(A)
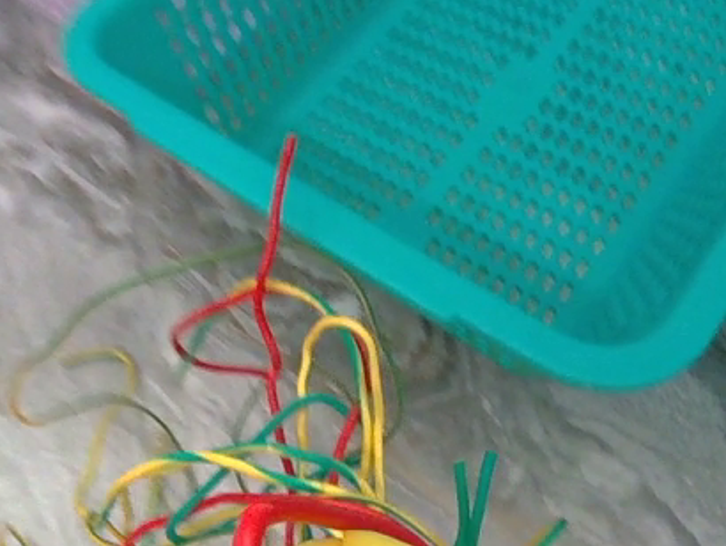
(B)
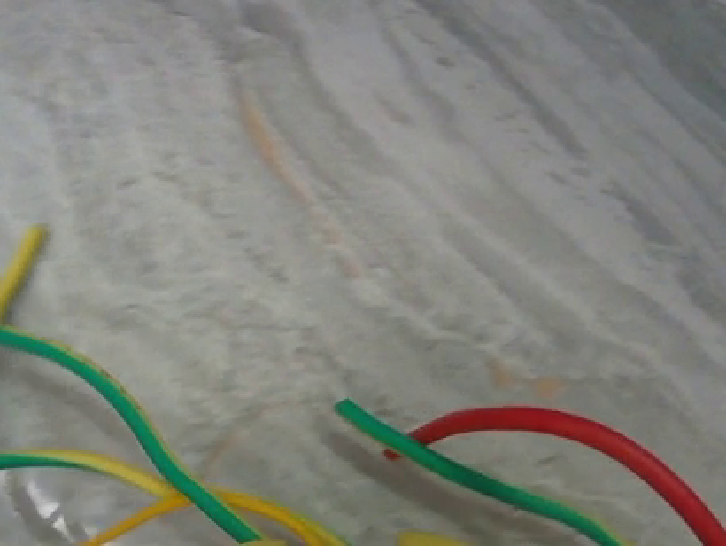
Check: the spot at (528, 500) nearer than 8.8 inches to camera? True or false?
true
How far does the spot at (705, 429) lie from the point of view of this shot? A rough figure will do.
4 inches
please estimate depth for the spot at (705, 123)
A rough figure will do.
5 inches
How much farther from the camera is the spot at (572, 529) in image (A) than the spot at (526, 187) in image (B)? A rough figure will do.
6 inches
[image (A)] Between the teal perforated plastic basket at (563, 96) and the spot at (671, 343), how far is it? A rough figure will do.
8 inches
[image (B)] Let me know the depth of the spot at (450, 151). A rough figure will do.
5 inches
